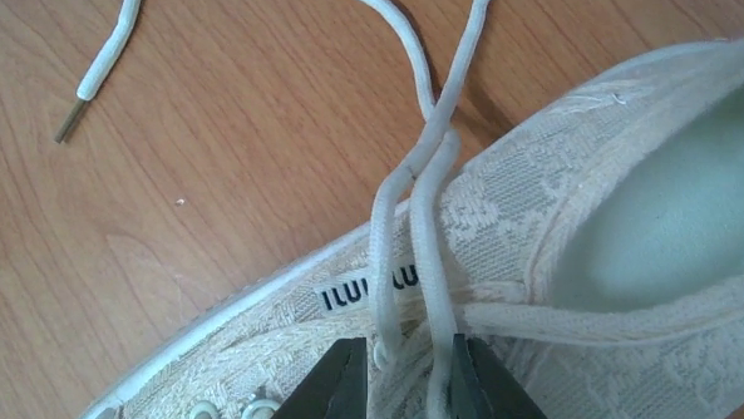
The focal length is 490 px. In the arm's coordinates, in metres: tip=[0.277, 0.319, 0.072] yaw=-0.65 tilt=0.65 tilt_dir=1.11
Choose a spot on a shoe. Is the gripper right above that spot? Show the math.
Shoe: at (617, 245)
Spot straight below the gripper: (410, 359)
Offset right in the image ≈ 0.049 m
Offset up in the image ≈ 0.025 m
Image right, in the arm's axes = (cos(yaw), sin(yaw)) = (cos(-0.65), sin(-0.65)) = (0.796, -0.605)
Image up, in the arm's axes = (-sin(yaw), cos(yaw)) = (0.605, 0.796)
Move = offset right · image right + offset up · image up = 0.049 · (0.796, -0.605) + 0.025 · (0.605, 0.796) = (0.054, -0.010) m
Goal = tip + move = (0.277, 0.319) + (0.054, -0.010) = (0.331, 0.309) m
Distance to move = √(0.054² + (-0.010)²) = 0.055 m
Lined up (within 0.02 m)? 0.055 ≥ 0.02, so no
